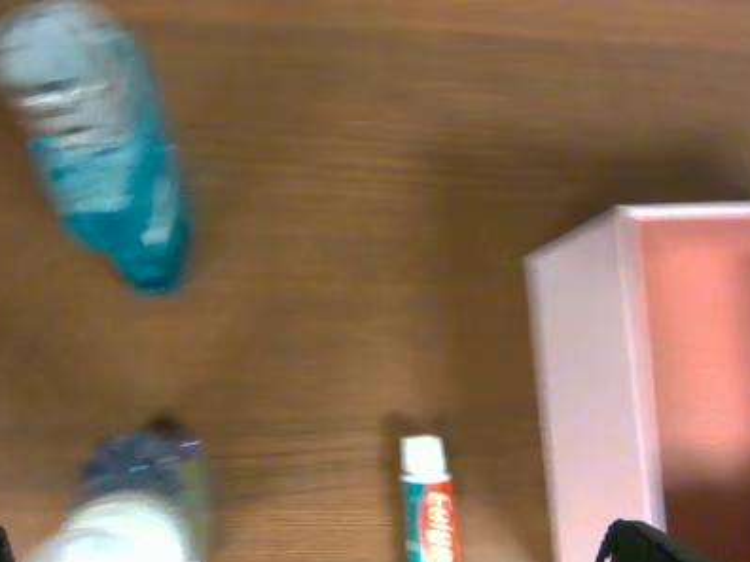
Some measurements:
### Does a rightward nudge carry the box at 726,313 toward the centre or away from the centre of the image?
a. toward the centre b. away from the centre
b

### Which edge of the photo, left or right, is the box at 726,313 nearer to?
a. right b. left
a

